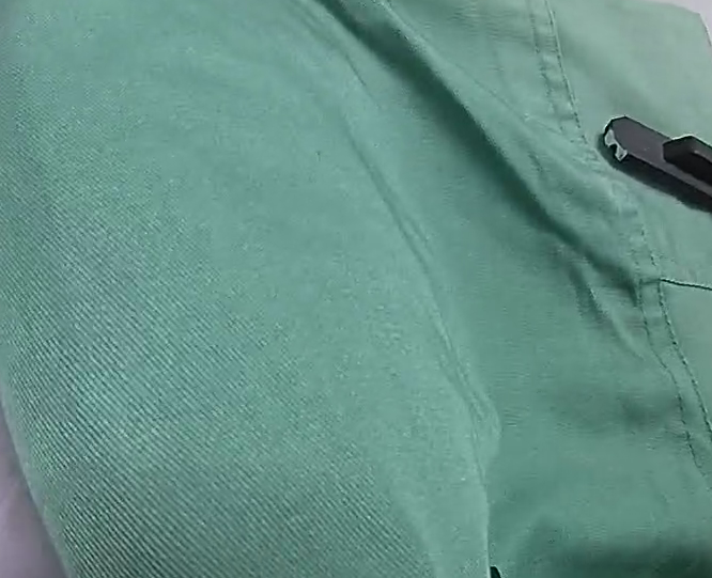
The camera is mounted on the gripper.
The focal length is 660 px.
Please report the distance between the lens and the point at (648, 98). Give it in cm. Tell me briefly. The depth of the point at (648, 98) is 21.4 centimeters.
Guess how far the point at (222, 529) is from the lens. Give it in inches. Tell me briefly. The point at (222, 529) is at a depth of 2.9 inches.
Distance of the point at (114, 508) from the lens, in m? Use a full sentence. The point at (114, 508) has a depth from the camera of 0.074 meters.
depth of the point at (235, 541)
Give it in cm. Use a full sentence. The range from the camera to the point at (235, 541) is 7.4 centimeters.
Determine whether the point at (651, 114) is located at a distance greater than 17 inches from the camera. no
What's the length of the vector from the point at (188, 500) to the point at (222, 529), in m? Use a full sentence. In the real scene, the point at (188, 500) and the point at (222, 529) are separated by 0.005 meters, point to point.
